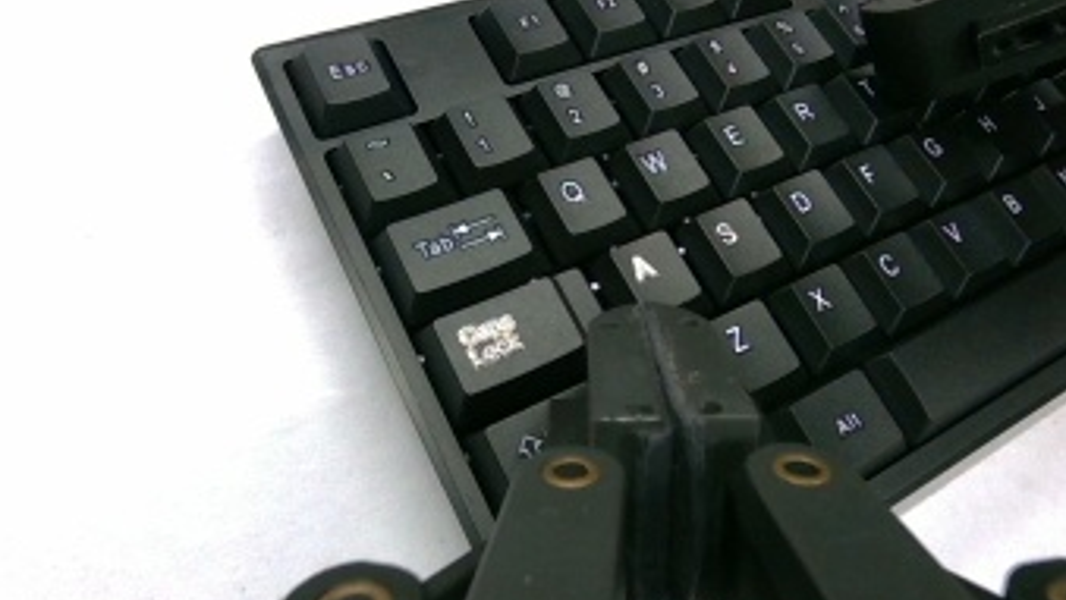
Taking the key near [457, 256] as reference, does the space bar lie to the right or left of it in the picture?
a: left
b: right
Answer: b
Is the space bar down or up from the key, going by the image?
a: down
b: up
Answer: a
